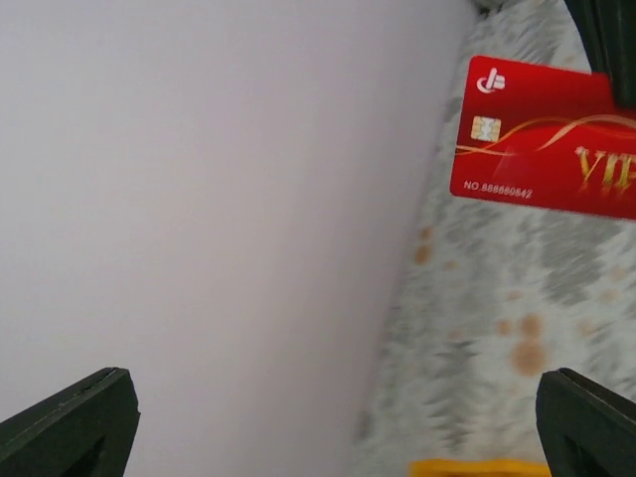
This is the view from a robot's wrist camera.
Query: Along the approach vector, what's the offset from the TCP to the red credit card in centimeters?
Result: 9.4 centimeters
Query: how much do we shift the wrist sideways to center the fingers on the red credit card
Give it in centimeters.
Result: 8.8 centimeters right
